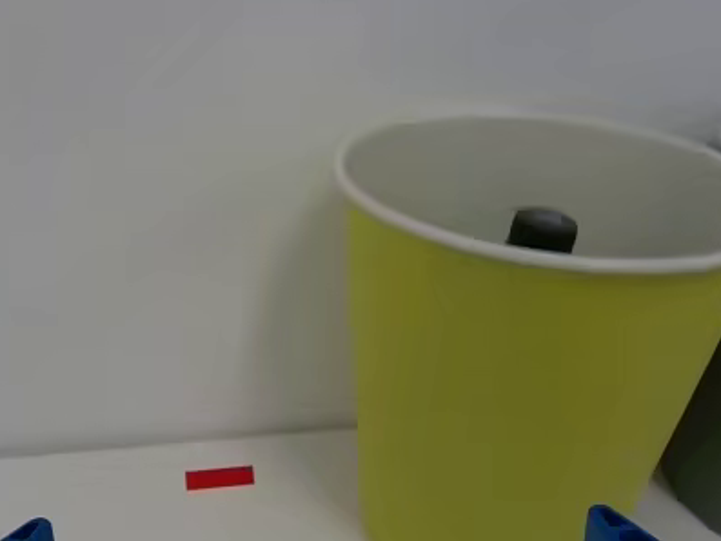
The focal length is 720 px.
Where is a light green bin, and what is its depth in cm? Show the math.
Position in the image: (520, 416)
Opposite edges: (355, 363), (707, 363)
Span in pixels = 707 - 355 = 352 px
Actual span ≈ 16.8 cm
Distance = focal length × actual span / span in pixels = 720 × 16.8 / 352 = 34.4 cm
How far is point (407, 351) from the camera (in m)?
0.32
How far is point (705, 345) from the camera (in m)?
0.31
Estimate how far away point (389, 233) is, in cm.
29.4
